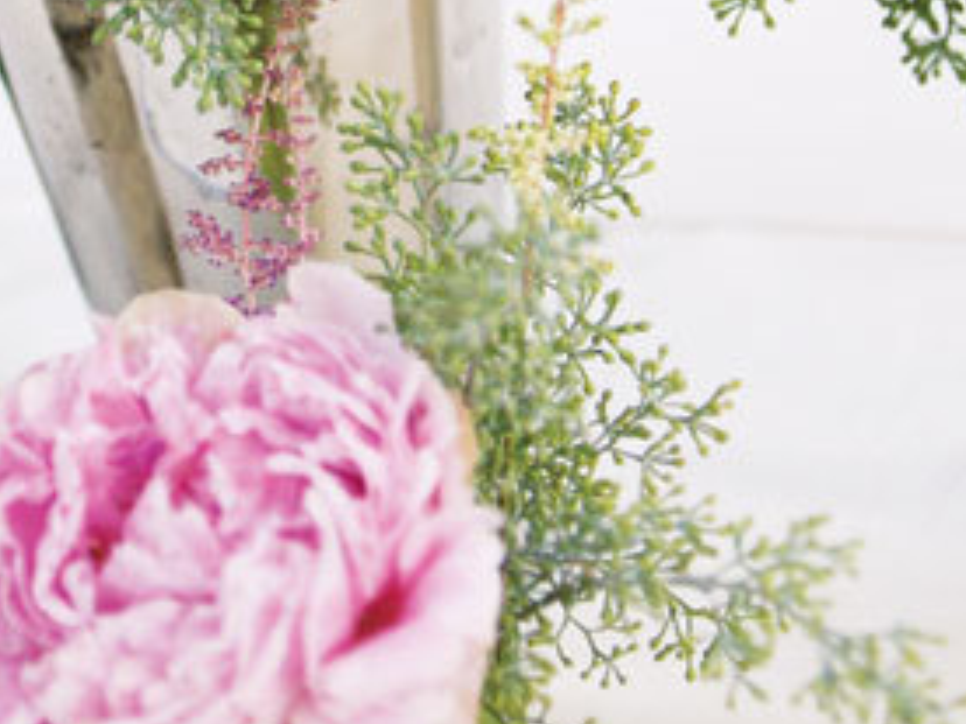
depth of the seeded eucalyptus sprig near (596, 438)
Report lengths in cm. Round it. Format: JSON
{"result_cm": 78}
What's the distance to the silver metal vase near (166, 138) from the camera position (cm)? Round it. Format: JSON
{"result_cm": 87}
